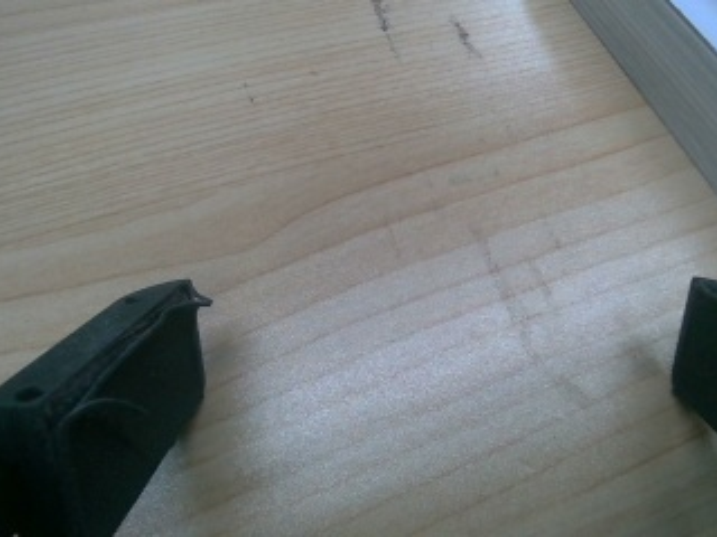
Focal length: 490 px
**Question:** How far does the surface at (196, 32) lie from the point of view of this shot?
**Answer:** 14.4 centimeters.

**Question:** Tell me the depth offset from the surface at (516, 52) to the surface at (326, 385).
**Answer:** -3.7 centimeters.

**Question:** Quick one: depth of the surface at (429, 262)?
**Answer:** 10.7 centimeters.

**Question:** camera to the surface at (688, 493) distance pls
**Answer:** 8.4 centimeters.

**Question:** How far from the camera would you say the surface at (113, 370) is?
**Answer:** 6.4 centimeters.

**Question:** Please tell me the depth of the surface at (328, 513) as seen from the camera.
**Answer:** 8.7 centimeters.

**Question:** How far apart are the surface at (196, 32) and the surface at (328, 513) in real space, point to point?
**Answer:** 13.4 centimeters.

